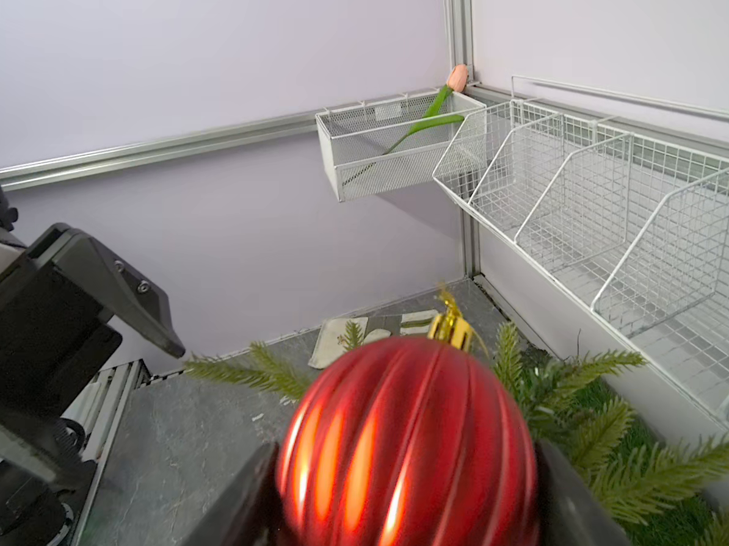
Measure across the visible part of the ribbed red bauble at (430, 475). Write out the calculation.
Actual size ≈ 4.8 cm
Edges: (276, 475), (536, 475)
Apparent size = 536 - 276 = 260 px
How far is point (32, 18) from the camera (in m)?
0.579
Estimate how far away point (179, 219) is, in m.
0.726
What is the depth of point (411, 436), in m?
0.070
